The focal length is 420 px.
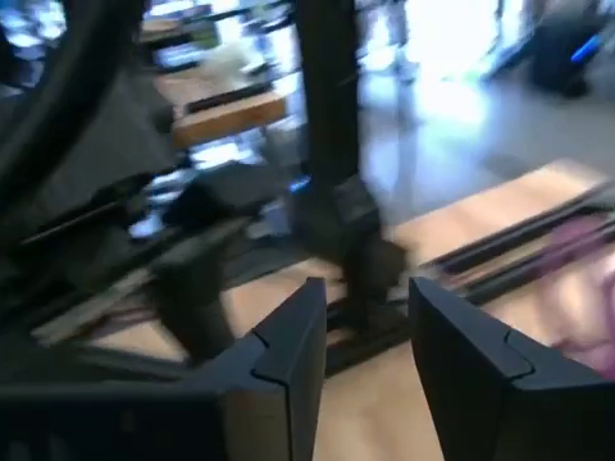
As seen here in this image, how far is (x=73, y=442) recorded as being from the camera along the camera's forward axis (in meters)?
0.038

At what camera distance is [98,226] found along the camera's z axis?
0.154 metres

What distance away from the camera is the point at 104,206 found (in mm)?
150

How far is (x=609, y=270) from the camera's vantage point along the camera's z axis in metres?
0.434

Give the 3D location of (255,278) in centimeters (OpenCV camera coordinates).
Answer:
(-6.6, 6.2, 54.9)

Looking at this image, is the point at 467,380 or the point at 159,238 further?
the point at 159,238

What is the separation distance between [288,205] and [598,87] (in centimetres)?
348.5

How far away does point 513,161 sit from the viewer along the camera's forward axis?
93.62 inches

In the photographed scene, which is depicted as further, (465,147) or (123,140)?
(465,147)

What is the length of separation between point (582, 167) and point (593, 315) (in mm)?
2208

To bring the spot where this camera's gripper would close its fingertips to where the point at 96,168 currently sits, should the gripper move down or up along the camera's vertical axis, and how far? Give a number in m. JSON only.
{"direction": "up", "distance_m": 0.037}

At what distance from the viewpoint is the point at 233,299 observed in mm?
526

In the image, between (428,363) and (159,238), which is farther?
(159,238)

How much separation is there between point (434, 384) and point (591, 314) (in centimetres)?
40.3

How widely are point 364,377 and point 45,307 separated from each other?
0.303m

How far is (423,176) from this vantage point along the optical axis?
2479 mm

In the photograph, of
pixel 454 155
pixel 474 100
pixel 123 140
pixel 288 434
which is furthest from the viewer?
pixel 474 100

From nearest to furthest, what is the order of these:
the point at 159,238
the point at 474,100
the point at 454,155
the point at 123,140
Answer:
the point at 123,140
the point at 159,238
the point at 454,155
the point at 474,100

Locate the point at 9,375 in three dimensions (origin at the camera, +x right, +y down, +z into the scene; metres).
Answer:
(-0.089, 0.044, 0.130)

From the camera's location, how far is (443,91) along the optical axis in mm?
3682

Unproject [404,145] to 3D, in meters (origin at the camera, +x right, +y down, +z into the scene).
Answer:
(0.684, -0.600, 2.896)

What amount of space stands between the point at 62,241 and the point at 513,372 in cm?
14.3

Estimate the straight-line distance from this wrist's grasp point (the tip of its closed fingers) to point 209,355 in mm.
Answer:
97

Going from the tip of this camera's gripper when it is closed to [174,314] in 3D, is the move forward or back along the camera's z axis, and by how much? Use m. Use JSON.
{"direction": "forward", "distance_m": 0.065}

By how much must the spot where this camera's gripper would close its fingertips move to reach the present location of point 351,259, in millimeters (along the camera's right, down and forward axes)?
(18, 5, 221)

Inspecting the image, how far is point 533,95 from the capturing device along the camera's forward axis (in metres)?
3.126

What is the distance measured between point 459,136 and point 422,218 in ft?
8.238
